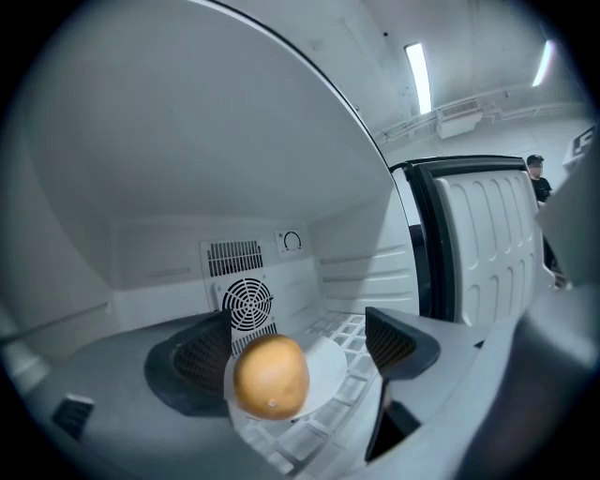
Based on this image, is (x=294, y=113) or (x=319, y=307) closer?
(x=294, y=113)

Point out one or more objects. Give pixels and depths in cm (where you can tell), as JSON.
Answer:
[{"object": "white plate", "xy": [329, 367], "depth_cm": 13.4}, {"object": "wire shelf", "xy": [354, 327]}, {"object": "orange fruit", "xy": [272, 377]}]

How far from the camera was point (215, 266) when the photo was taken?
181 mm

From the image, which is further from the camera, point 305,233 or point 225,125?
point 305,233

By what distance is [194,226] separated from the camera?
0.554ft

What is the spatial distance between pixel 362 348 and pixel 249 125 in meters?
0.26

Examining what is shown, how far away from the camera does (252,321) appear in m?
0.20

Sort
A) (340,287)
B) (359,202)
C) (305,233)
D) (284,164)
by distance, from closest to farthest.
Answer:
(284,164)
(359,202)
(340,287)
(305,233)

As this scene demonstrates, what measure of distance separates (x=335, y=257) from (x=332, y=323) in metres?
0.14

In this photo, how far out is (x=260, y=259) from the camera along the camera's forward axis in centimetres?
23.7

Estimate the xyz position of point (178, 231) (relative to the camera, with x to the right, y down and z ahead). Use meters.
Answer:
(-0.160, -0.012, 0.152)

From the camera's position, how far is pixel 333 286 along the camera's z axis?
0.969 ft

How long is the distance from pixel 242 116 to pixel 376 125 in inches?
129.46

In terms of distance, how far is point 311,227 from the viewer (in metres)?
0.33

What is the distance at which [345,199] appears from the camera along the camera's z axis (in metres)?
0.23

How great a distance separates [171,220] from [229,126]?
15.2 centimetres

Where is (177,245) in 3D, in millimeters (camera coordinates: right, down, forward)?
(-159, 7, 149)

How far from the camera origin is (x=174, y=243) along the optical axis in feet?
0.48
